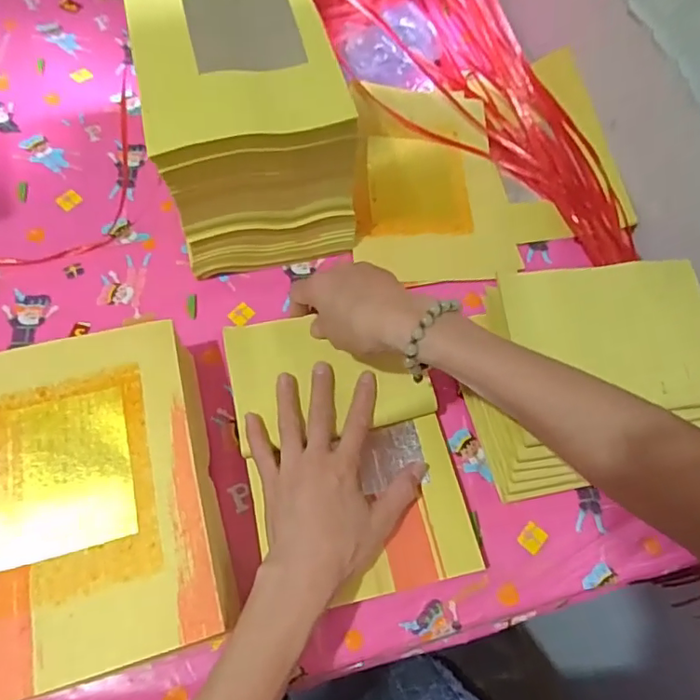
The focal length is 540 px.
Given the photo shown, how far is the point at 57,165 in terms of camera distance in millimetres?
559

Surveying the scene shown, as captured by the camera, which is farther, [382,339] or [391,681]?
[391,681]

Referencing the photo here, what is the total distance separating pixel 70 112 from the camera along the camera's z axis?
590mm

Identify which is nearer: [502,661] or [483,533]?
[483,533]

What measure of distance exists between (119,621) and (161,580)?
0.032m

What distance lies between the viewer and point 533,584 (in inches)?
16.57

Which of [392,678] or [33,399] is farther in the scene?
[392,678]

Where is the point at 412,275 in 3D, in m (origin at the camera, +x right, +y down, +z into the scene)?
(0.062, -0.073, 0.536)

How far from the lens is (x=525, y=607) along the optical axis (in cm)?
41.6

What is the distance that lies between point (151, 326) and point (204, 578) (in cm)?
18.9

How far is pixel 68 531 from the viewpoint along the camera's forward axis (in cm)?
35.2

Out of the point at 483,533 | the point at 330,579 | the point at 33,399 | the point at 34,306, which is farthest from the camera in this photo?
the point at 34,306

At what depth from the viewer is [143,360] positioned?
1.337ft

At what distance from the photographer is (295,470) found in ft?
1.318

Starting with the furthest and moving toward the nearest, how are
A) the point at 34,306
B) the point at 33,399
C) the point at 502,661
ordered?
the point at 502,661 > the point at 34,306 > the point at 33,399

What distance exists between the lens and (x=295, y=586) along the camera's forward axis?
34.4 cm

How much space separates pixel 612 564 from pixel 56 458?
0.423 meters

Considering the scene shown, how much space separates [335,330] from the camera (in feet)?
1.321

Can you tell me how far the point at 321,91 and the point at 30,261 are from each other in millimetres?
319

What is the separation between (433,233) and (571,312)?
196 mm

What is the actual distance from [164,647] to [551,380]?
28.2 cm

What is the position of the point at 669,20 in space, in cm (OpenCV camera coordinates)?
(30.5, -31.4, 51.7)

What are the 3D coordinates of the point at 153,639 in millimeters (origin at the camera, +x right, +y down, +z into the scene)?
(-119, 175, 328)
